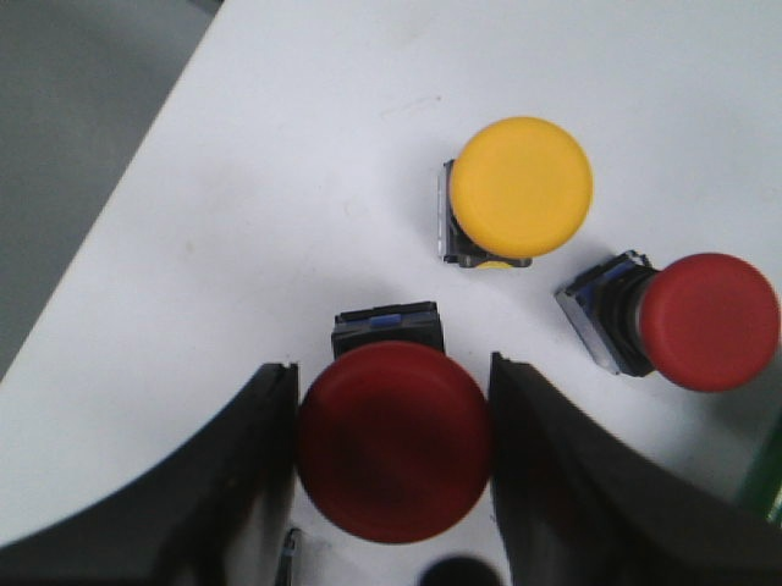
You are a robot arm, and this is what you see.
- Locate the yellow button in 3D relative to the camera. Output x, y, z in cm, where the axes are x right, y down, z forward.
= 3.4, -2.1, 15.9
